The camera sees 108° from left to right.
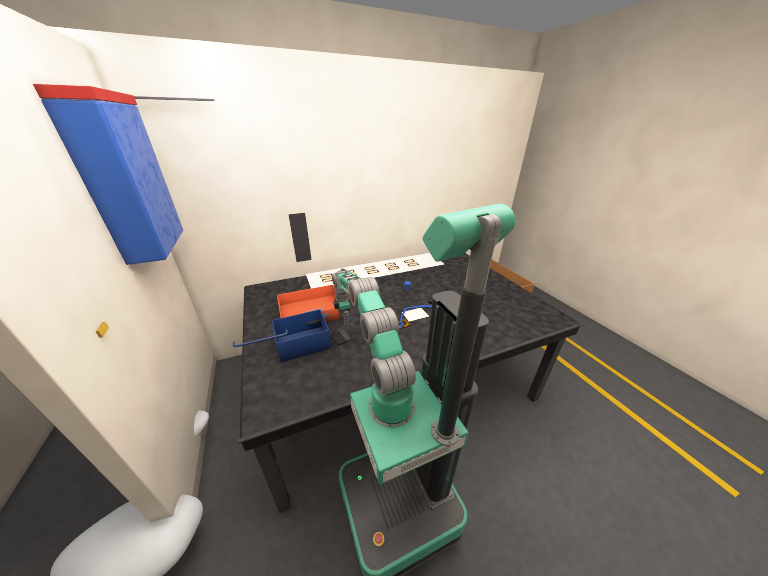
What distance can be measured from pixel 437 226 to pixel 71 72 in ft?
5.767

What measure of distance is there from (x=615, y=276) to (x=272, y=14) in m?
3.672

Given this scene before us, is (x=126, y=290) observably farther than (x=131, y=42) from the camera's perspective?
No

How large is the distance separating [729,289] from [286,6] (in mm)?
3865

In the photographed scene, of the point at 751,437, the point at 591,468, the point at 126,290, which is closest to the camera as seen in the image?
the point at 126,290

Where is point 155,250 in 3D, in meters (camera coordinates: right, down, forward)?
(-1.079, -0.177, 1.314)

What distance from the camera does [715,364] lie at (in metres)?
2.152

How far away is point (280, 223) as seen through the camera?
6.780 ft

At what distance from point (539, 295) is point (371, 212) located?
236.6 centimetres

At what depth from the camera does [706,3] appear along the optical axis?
6.101 feet

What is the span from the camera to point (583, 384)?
2.223 meters

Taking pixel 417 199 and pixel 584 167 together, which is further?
pixel 584 167

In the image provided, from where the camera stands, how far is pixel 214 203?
184.5cm

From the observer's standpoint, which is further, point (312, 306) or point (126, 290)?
point (312, 306)

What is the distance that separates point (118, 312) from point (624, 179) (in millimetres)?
3652

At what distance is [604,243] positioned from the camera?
271.2 cm

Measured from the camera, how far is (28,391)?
786 millimetres

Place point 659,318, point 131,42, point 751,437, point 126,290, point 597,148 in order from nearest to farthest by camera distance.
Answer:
point 126,290 → point 131,42 → point 751,437 → point 659,318 → point 597,148

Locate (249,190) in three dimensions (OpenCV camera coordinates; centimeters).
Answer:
(-91.3, -66.2, 188.7)

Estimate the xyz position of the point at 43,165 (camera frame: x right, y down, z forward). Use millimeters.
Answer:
(-1128, -406, 921)

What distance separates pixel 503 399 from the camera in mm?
2096

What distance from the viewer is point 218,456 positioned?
1.723 m

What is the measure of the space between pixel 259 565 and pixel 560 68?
4460 mm
